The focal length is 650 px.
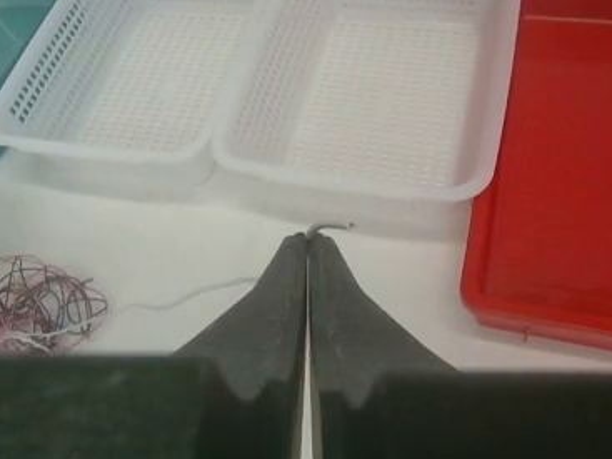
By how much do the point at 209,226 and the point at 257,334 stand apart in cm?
62.1

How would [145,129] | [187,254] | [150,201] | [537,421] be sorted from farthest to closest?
[145,129] → [150,201] → [187,254] → [537,421]

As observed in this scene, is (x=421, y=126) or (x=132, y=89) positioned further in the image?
(x=132, y=89)

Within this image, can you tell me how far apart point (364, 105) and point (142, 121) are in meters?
0.271

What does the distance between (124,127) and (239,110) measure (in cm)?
20.2

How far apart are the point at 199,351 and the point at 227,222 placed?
2.032 feet

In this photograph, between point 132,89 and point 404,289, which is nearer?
point 404,289

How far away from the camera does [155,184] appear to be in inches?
28.67

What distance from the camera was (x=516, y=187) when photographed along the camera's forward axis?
65.8cm

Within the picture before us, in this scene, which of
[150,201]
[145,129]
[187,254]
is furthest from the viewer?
[145,129]

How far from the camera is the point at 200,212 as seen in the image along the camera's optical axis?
71.3 centimetres

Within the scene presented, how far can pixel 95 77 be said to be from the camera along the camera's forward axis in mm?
831

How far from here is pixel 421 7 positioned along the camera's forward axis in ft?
2.581

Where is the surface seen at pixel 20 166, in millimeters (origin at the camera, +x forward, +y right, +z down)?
(793, -350, -79)

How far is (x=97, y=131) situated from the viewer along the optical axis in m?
0.792

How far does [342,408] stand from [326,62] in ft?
2.552

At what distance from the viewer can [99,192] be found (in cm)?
75.0

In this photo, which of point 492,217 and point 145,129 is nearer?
point 492,217

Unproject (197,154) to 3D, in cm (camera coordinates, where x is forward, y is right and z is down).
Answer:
(62.5, -10.5, -7.3)

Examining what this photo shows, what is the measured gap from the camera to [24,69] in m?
0.734

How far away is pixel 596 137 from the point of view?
2.204 ft

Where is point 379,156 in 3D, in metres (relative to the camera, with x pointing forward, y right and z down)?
(0.706, 0.080, -0.081)

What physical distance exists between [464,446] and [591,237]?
641 millimetres
